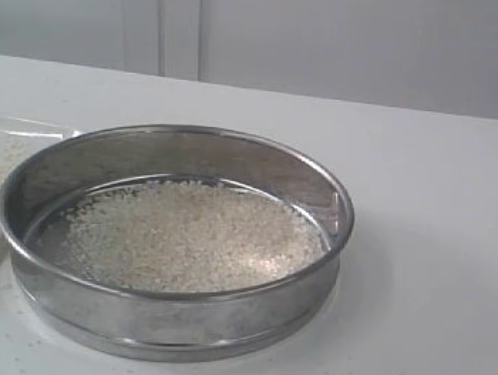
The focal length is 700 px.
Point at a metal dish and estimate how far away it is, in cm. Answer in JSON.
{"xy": [151, 325], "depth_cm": 35.0}
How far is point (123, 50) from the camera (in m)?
1.075
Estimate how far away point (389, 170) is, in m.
0.576
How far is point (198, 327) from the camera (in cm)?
35.4
